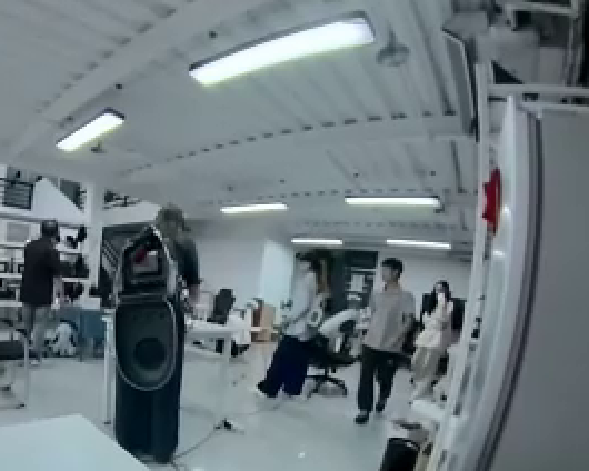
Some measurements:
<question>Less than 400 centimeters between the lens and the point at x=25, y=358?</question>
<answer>yep</answer>
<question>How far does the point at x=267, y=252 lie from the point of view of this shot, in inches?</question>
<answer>Its depth is about 195.7 inches.</answer>
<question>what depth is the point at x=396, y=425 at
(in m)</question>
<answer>Close to 2.592 meters.</answer>
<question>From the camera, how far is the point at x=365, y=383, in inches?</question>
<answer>The camera is 122.4 inches from the point at x=365, y=383.</answer>
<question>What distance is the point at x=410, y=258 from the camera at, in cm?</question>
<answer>Approximately 519.9 centimeters.</answer>
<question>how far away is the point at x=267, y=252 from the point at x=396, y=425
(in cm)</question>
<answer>~302.1 centimeters</answer>
